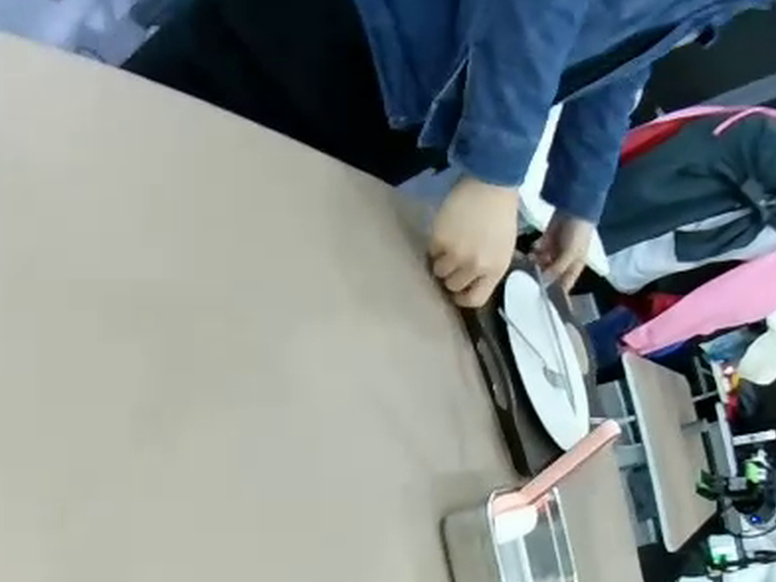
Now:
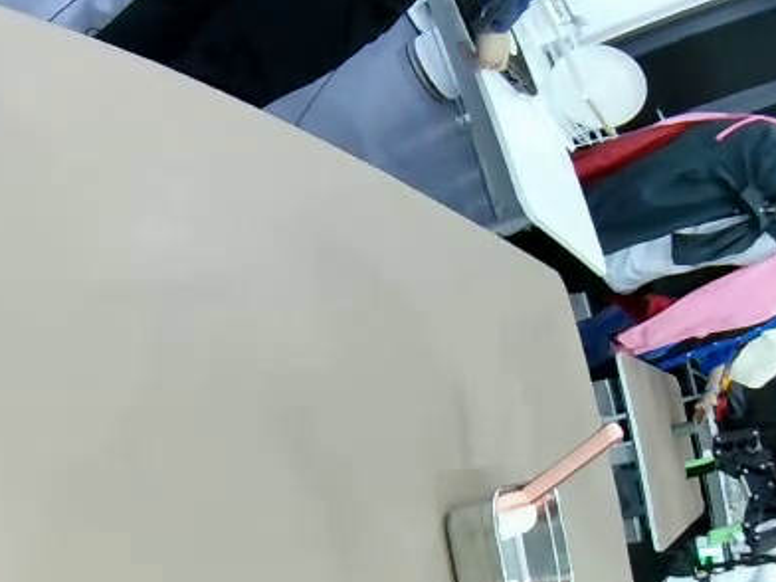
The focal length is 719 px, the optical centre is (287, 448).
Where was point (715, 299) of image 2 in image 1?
[720, 295]
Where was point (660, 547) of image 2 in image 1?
[672, 547]
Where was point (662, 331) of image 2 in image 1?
[667, 330]
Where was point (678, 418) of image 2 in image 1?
[687, 418]
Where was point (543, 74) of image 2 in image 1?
hidden
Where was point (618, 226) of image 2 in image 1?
[620, 225]
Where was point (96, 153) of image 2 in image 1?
[71, 164]
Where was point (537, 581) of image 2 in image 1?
out of view
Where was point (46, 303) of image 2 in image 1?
[21, 315]
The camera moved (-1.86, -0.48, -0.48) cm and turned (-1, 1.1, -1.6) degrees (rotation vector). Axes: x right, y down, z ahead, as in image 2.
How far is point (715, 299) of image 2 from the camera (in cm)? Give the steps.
Same point in image 1: (720, 295)
Lens distortion: too large to triangulate
Depth ≈ 177.7 cm
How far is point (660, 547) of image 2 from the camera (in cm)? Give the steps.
Same point in image 1: (672, 547)
Lens distortion: too large to triangulate
Depth ≈ 188.0 cm
